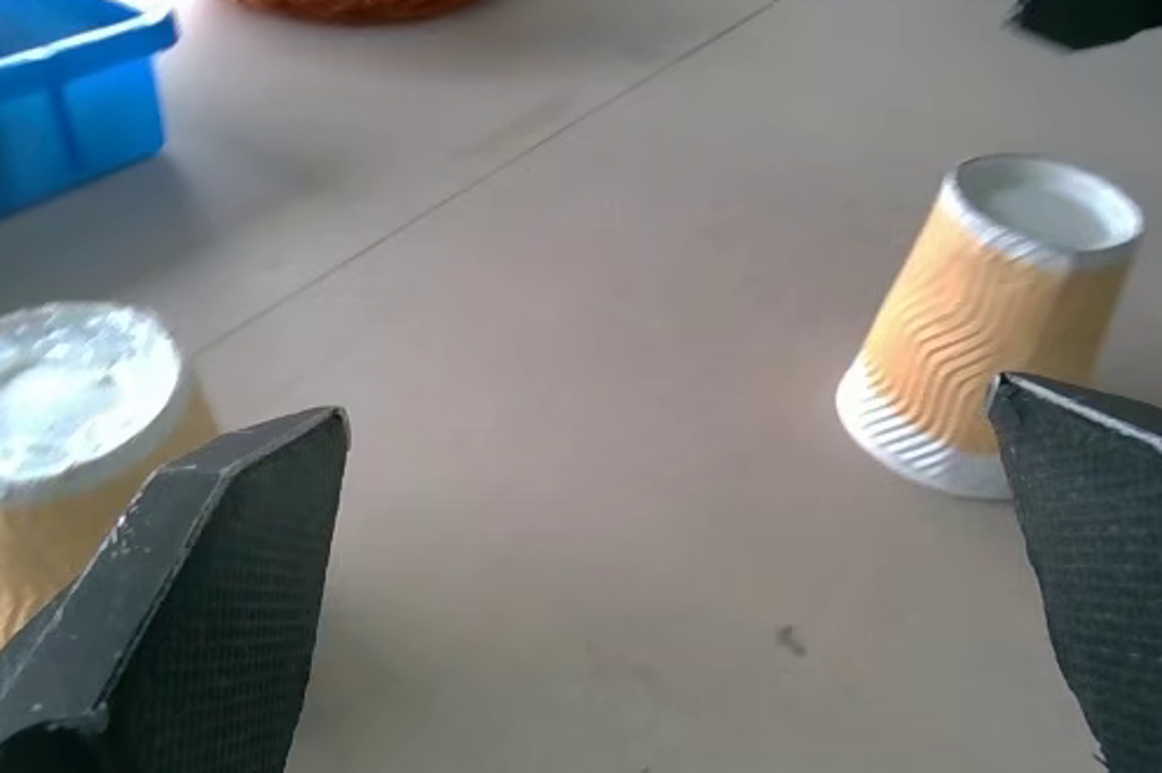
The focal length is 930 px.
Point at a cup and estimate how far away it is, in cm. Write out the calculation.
Pixel: (1010, 282)
Opposite edges: (913, 478), (1073, 168)
Span in the image = √((1073 − 913)² + (478 − 168)²) = 349 px
True span ≈ 10.1 cm
Depth = focal length × true span / span in the image = 930 × 10.1 / 349 = 26.9 cm
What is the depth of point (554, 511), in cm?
26.9
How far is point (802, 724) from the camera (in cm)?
22.3
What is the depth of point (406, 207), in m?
0.39
